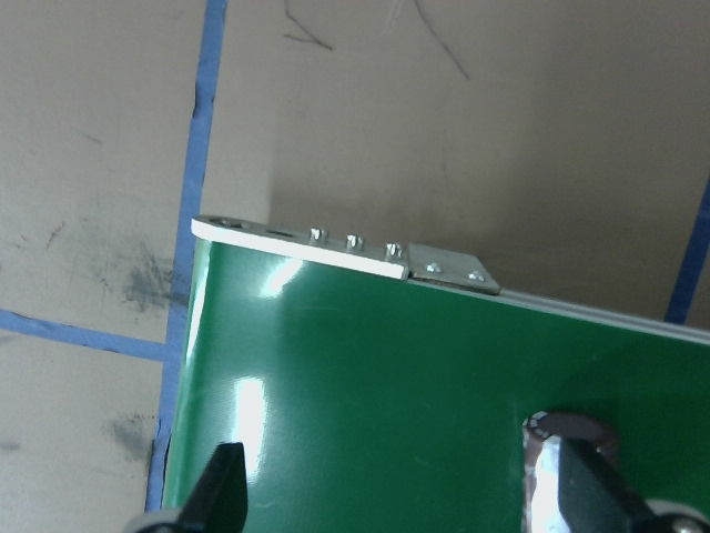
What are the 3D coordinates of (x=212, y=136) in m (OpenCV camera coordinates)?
(-0.072, -0.063, 0.250)

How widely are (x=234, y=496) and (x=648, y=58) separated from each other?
0.242m

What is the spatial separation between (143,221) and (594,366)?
217 mm

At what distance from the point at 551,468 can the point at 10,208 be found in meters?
0.283

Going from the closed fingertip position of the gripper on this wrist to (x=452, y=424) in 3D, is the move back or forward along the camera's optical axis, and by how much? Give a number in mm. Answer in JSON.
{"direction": "forward", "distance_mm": 36}

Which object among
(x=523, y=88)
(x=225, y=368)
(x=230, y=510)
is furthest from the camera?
(x=523, y=88)

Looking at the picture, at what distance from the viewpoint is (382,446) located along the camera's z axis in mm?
199

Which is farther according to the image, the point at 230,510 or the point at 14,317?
the point at 14,317

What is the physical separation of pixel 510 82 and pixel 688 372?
14.2 centimetres

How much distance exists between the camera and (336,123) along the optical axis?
0.803 ft

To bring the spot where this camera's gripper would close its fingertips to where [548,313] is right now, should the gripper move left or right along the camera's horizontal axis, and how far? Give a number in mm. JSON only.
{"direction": "right", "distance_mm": 56}

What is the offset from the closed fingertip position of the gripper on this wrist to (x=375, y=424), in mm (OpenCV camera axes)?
(-6, 3, 37)

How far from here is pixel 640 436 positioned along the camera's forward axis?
0.630ft

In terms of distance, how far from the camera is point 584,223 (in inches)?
9.59

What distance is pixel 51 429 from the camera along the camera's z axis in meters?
0.287

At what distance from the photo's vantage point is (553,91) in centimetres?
23.5

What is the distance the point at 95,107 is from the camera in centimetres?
25.3

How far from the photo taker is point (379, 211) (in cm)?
25.0

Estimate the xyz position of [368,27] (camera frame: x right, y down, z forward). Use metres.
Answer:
(0.004, -0.110, 0.236)

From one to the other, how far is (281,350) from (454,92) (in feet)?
0.463

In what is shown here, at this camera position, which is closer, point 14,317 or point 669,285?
point 669,285

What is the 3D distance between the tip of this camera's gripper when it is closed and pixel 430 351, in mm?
43

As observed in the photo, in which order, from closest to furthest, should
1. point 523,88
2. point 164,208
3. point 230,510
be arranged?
point 230,510 → point 523,88 → point 164,208

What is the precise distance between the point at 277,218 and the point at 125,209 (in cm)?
7.9

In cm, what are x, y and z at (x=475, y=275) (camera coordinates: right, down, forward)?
(4.3, 0.4, 19.1)

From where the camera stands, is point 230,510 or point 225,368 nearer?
point 230,510

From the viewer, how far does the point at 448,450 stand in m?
0.198
